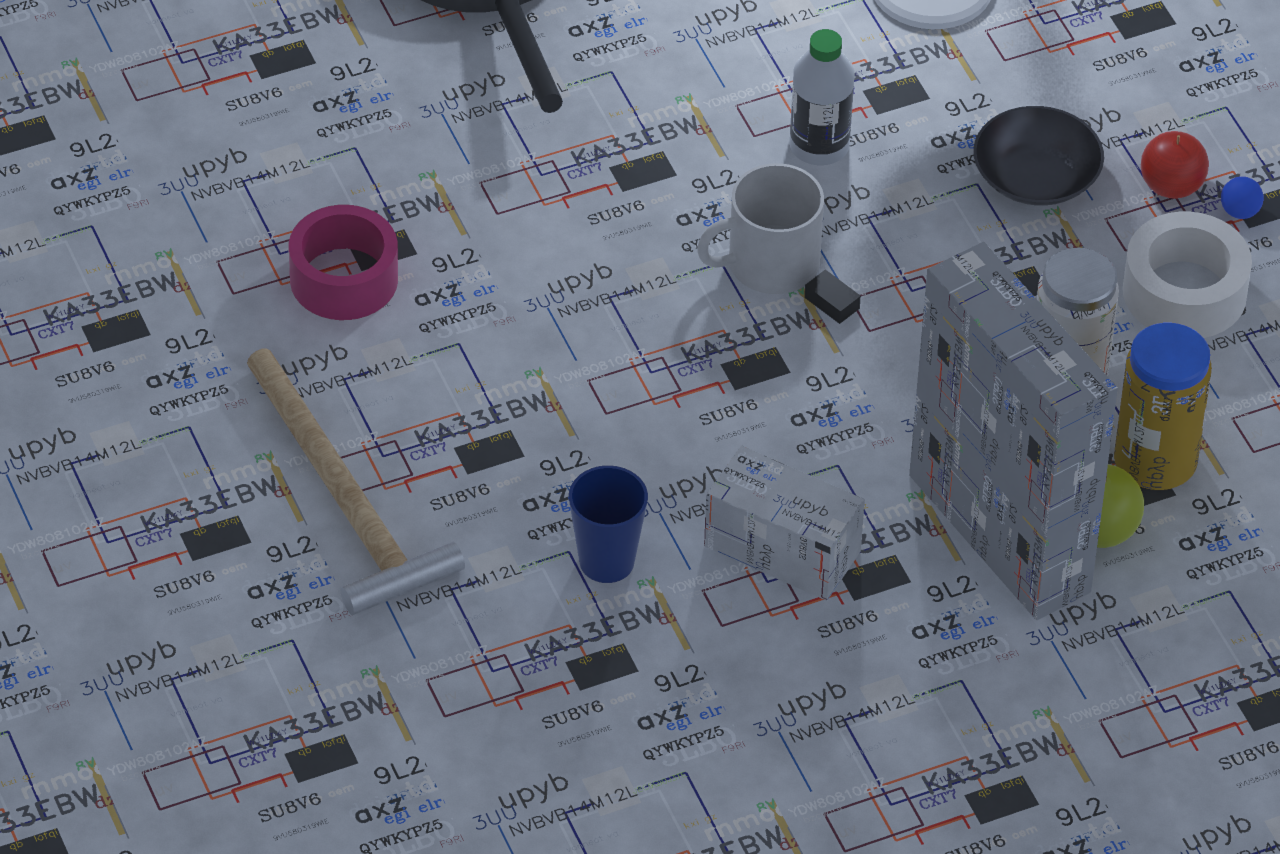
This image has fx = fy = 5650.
distance from camera to the hammer near (352, 501)? [m]
Answer:
The depth is 5.03 metres.
Can you tell how far the spot at (1149, 319) is from the camera? [m]
Answer:
5.20 metres, roughly.
What depth does the camera see the bottle near (822, 101) at? [m]
Answer:
Maybe 5.26 metres.
what depth is the ball near (1242, 197) at
[m]
Answer:
Around 5.27 metres.
Quick check: how far is the hammer near (352, 501) from the bottle near (822, 101)? [m]
Answer:
0.61 metres or so.
What depth does the camera see the spot at (870, 428) at? [m]
Answer:
Approximately 5.12 metres.
